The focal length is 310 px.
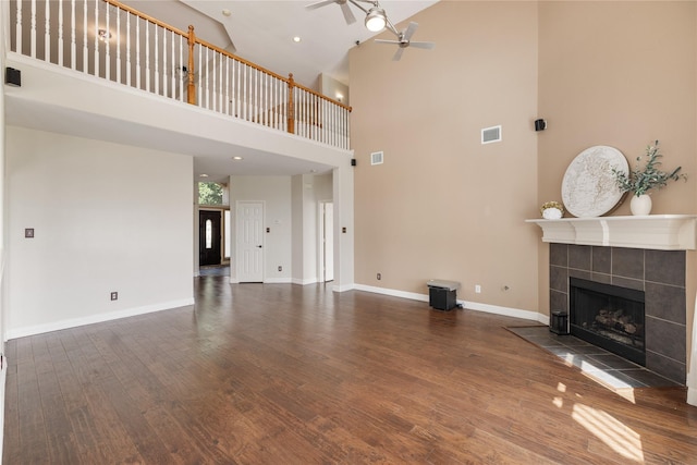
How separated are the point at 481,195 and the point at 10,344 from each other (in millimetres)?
6439

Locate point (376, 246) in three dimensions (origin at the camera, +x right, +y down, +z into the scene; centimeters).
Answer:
(57, 29, 631)

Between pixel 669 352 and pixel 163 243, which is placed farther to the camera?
pixel 163 243

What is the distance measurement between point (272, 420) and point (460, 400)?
4.75 feet

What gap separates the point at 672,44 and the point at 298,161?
4957 mm

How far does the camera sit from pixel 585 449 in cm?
191

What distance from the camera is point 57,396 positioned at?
2.51 meters

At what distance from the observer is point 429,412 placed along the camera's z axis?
90.2 inches

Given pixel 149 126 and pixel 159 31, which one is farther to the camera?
pixel 159 31

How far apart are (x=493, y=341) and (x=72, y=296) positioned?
5.58 meters

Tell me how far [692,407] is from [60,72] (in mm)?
6322

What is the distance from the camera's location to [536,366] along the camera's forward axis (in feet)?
9.98

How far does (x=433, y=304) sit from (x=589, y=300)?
2.03 m

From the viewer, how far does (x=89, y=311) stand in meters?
4.38

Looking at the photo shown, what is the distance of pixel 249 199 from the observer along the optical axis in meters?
7.56

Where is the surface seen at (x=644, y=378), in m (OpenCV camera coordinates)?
(2.64, 1.30, 2.75)

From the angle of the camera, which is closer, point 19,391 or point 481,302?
point 19,391

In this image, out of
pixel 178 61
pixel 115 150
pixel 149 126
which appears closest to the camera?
pixel 149 126

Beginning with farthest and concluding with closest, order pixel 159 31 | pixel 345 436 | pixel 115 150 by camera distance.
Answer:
pixel 159 31
pixel 115 150
pixel 345 436

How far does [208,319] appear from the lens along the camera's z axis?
458cm

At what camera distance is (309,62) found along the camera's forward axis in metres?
7.36

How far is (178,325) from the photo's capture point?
432 cm

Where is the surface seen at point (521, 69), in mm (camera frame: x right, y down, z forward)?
(2505, -2371, 4477)
